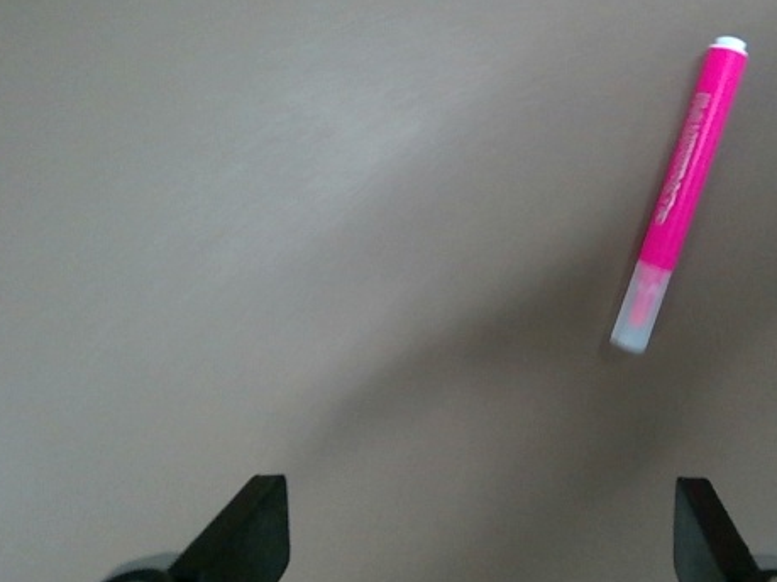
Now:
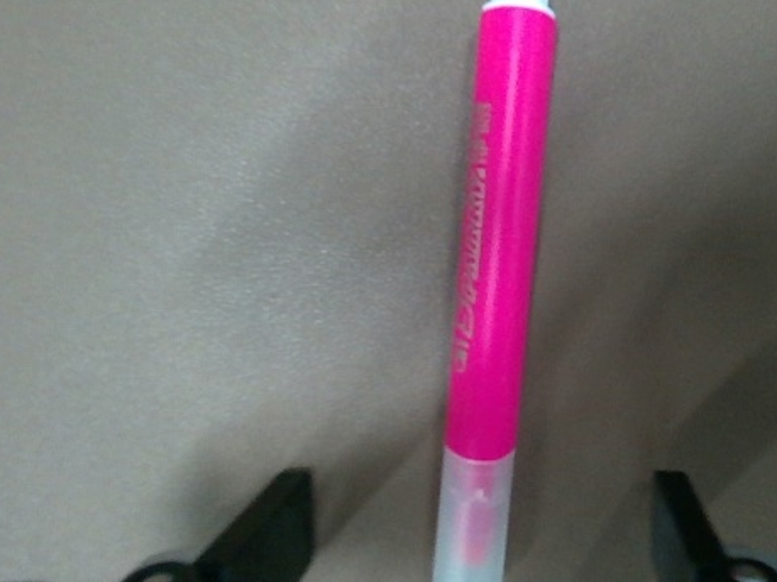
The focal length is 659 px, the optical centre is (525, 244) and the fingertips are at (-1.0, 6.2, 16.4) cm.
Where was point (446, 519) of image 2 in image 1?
[628, 297]
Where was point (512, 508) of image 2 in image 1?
[663, 301]
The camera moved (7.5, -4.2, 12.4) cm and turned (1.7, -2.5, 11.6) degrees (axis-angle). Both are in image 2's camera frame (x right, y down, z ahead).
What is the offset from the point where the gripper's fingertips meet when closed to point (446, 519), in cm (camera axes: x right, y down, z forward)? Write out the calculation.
Match in image 1: (628, 297)
Lens distortion: small
Corrected for the turn = (628, 297) rotated by (-1.7, 2.5, -11.6) degrees = (668, 292)
Parallax in y = 292 - 519 = -227 px
Pixels from centre = 292 - 244 = 48 px
Depth = (focal length * move down - pixels from centre * move ahead) / parallax = (659 * (-4.2) - 48 * 12.4) / (-227) = (-2767.8 - 595.2) / (-227) = -3363 / (-227) = 14.8 cm
Right of the camera = (x - centre x) * depth / focal length = (446 - 525) * 14.8 / 659 = -1.8 cm
Down from the camera = (y - centre y) * depth / focal length = (519 - 244) * 14.8 / 659 = 6.2 cm
Offset = (right, down, depth) - fingertips = (-1.8, 6.2, 14.8) - (-1.0, 6.2, 16.4) = (-0.8, 0.0, -1.6) cm
Between the fingers? yes
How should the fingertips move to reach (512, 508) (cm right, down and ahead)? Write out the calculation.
Match in image 1: (663, 301)
Lens distortion: small
Corrected for the turn = (663, 301) rotated by (-1.7, 2.5, -11.6) degrees = (704, 289)
Parallax in y = 289 - 508 = -219 px
Pixels from centre = 289 - 244 = 45 px
Depth = (focal length * move down - pixels from centre * move ahead) / parallax = (659 * (-4.2) - 45 * 12.4) / (-219) = (-2767.8 - 558) / (-219) = -3325.8 / (-219) = 15.2 cm
Right of the camera = (x - centre x) * depth / focal length = (512 - 525) * 15.2 / 659 = -0.3 cm
Down from the camera = (y - centre y) * depth / focal length = (508 - 244) * 15.2 / 659 = 6.1 cm
Offset = (right, down, depth) - fingertips = (-0.3, 6.1, 15.2) - (-1.0, 6.2, 16.4) = (0.7, -0.1, -1.2) cm
Between the fingers? yes
